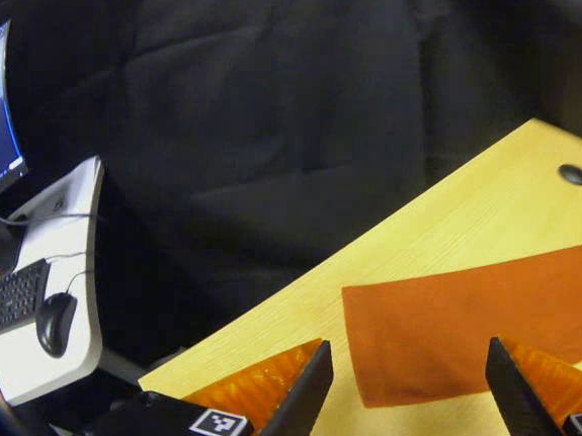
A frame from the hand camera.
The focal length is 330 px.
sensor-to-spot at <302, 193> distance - 73.6 centimeters
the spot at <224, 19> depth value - 48.2 centimeters
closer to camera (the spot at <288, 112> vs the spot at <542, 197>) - the spot at <542, 197>
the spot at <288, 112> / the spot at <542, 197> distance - 47.7 centimeters
